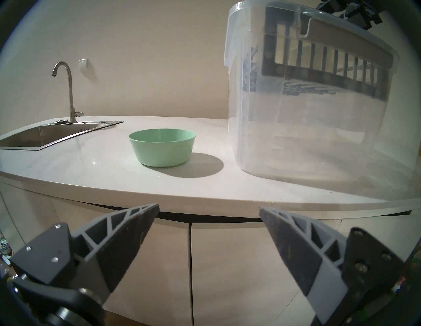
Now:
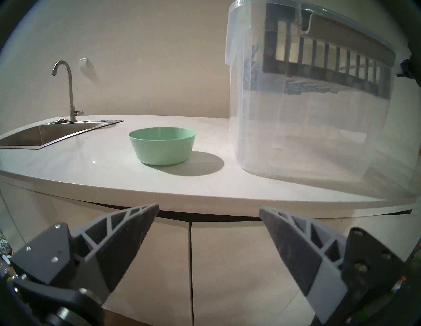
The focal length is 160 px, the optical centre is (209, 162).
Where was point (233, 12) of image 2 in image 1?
[232, 15]
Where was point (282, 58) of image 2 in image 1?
[281, 61]
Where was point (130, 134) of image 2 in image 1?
[130, 136]
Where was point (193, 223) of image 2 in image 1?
[193, 224]
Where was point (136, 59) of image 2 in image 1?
[135, 60]
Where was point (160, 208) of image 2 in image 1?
[161, 209]
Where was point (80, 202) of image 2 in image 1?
[80, 203]
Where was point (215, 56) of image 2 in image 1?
[214, 58]
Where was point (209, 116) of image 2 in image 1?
[208, 117]
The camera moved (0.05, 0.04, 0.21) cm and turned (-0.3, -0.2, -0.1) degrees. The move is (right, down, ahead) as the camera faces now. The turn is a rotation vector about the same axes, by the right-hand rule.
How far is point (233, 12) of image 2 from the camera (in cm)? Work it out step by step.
Same point in image 1: (232, 15)
Lens distortion: too large to triangulate
Estimated depth ~ 17.8 cm
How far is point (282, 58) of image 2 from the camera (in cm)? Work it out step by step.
Same point in image 1: (281, 61)
Lens distortion: too large to triangulate
Estimated depth ~ 17.5 cm
